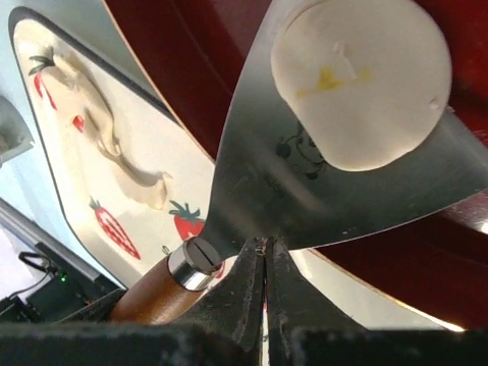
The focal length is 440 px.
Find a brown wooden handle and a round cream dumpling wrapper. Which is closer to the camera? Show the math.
Brown wooden handle: at (157, 300), depth ≈ 17.5 cm
Round cream dumpling wrapper: at (361, 55), depth ≈ 12.5 cm
Compare the depths: 12.5 < 17.5
Closer to the camera: round cream dumpling wrapper
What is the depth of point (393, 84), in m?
0.124
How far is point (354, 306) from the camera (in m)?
0.224
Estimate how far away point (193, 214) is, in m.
0.280
